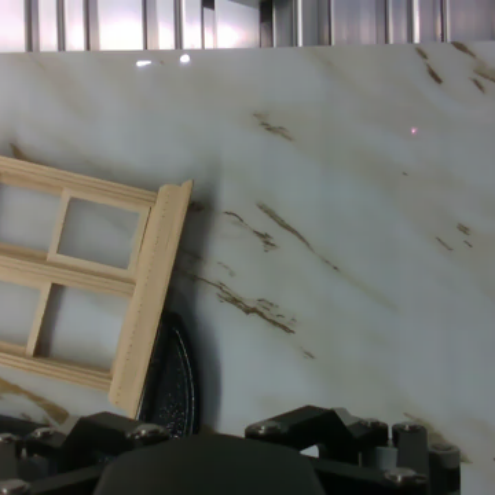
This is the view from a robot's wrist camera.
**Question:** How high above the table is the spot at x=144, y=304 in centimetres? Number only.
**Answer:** 1.9

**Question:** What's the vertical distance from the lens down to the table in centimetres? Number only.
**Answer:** 42.7

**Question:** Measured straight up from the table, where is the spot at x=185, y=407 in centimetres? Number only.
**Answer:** 1.5

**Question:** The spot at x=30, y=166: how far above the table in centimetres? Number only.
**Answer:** 1.5

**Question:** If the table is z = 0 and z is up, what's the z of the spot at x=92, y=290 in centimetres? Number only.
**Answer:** 1.5

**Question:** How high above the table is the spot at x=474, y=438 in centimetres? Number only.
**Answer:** 0.0

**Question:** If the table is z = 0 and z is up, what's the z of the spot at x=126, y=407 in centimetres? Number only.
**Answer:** 1.8

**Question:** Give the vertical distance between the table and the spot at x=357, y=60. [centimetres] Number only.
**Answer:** 0.0

